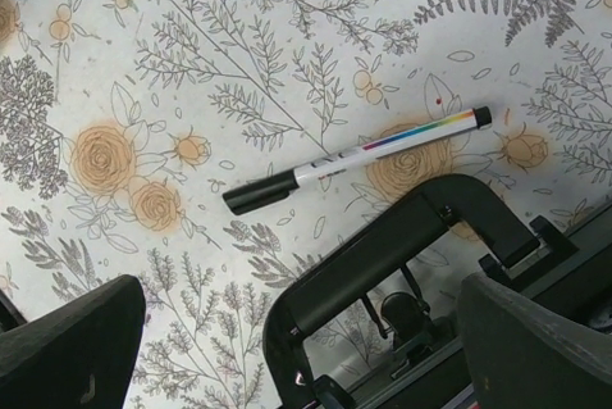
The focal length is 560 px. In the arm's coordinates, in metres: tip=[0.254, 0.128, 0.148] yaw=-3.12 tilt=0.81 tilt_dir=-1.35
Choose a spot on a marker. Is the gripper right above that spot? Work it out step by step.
Marker: at (264, 191)
Going straight down, the gripper lands at: (355, 232)
Gap right in the image: about -0.048 m
Gap up in the image: about 0.020 m
Image right, in the arm's axes = (cos(yaw), sin(yaw)) = (cos(-3.12), sin(-3.12)) = (-1.000, -0.022)
Image up, in the arm's axes = (-sin(yaw), cos(yaw)) = (0.022, -1.000)
Move = gap right * image right + gap up * image up = -0.048 * (-1.000, -0.022) + 0.020 * (0.022, -1.000) = (0.048, -0.019) m
Goal = tip + move = (0.254, 0.128) + (0.048, -0.019) = (0.302, 0.109) m
Distance to move = sqrt(0.048^2 + (-0.019)^2) = 0.052 m
Lined up (within 0.02 m)? 0.052 >= 0.02, so no
